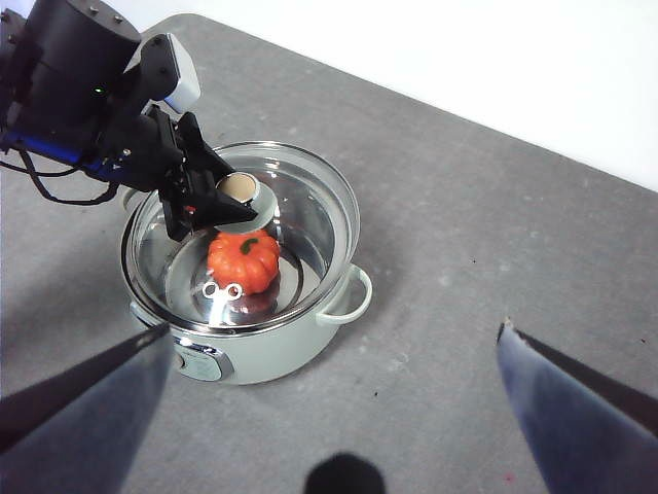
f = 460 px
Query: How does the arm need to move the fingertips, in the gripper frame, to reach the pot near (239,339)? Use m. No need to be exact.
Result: 0.09 left, 0.16 down, 0.24 forward
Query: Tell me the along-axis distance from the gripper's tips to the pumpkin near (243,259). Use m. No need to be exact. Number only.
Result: 0.35
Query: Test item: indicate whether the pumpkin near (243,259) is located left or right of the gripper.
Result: left
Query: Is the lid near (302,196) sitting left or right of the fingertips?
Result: left
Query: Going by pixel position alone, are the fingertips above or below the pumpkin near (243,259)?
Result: below
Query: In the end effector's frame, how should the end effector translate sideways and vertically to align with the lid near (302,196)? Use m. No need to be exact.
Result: 0.04 left, 0.07 down
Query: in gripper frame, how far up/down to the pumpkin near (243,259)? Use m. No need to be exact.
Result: 0.12 down
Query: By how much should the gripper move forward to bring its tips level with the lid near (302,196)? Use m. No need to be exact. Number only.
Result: 0.42
